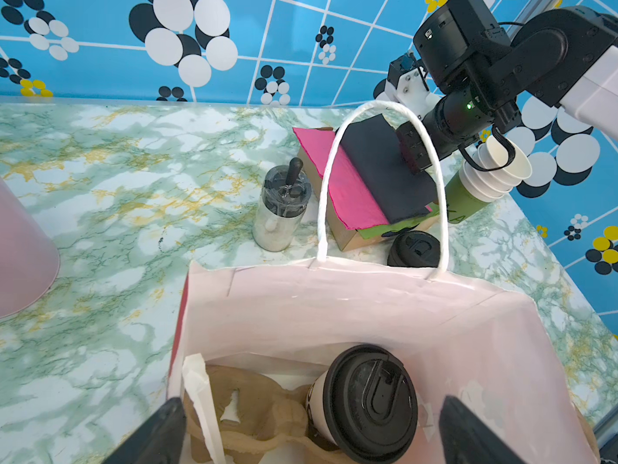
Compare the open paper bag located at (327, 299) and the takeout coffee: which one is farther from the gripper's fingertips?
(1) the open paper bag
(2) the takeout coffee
(2) the takeout coffee
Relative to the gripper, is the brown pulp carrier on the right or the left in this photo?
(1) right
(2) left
(2) left
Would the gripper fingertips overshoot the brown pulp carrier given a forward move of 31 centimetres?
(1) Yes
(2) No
(1) Yes
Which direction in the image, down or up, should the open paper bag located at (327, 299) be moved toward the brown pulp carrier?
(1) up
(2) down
(2) down
